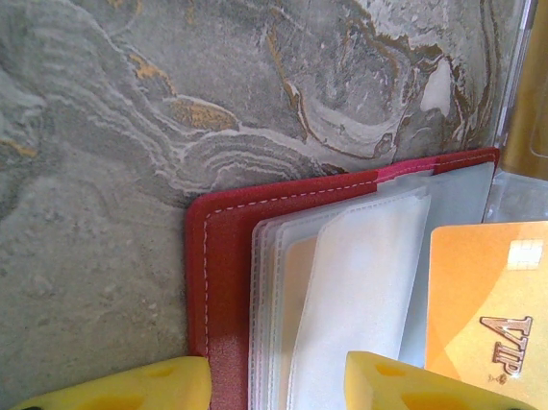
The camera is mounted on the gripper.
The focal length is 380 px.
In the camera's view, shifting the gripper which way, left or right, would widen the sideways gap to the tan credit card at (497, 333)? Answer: left
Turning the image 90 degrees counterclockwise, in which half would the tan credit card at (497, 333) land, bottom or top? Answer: top
